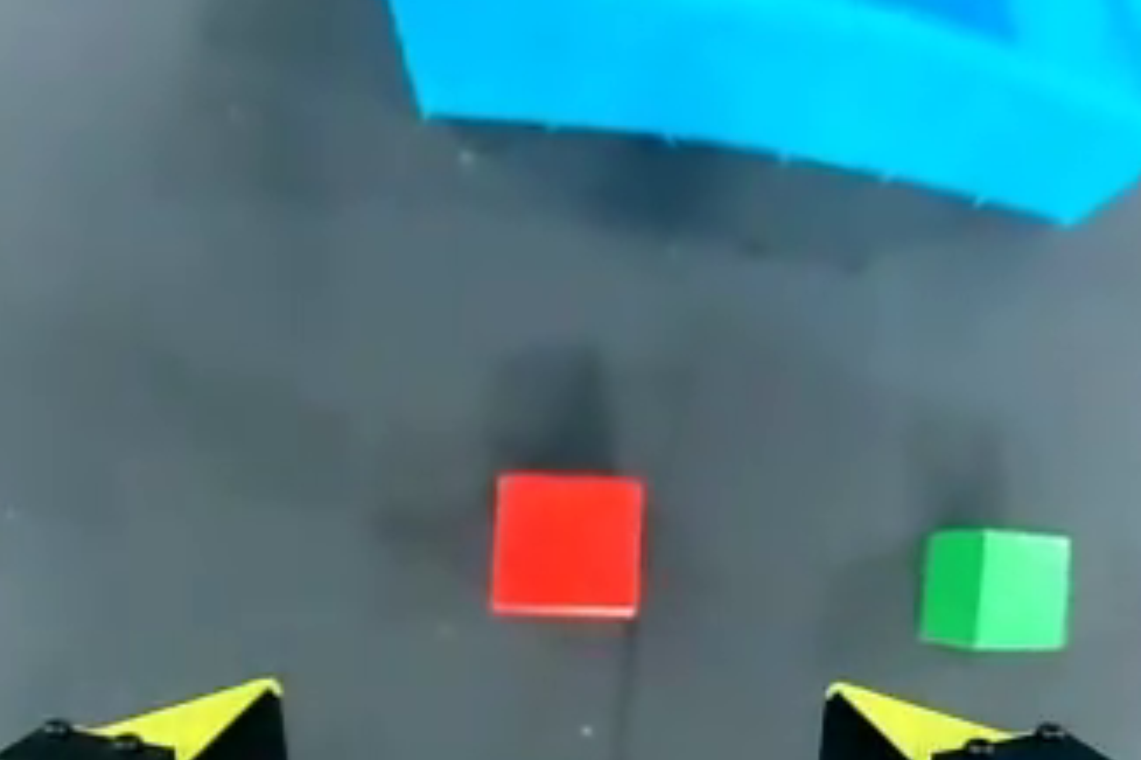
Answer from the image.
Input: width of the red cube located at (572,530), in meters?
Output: 0.031 m
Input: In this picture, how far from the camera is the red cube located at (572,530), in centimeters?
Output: 15.4 cm
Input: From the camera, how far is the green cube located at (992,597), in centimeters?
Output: 15.3 cm
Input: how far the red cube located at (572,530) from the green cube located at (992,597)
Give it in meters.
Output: 0.104 m
